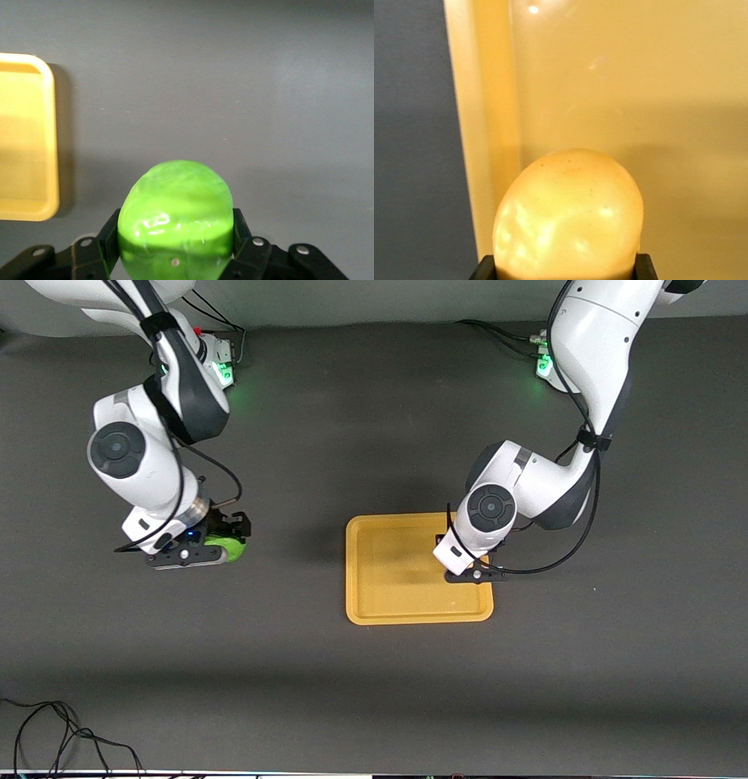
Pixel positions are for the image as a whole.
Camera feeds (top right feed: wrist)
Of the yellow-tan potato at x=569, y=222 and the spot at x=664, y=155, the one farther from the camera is the spot at x=664, y=155.
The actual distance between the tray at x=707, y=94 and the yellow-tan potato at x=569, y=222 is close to 121 millimeters.
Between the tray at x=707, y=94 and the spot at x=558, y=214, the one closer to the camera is the spot at x=558, y=214.
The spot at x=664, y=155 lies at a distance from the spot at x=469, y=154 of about 114 millimeters.
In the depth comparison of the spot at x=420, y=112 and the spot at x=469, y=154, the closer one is the spot at x=469, y=154.
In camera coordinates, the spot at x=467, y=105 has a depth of 193 millimeters.
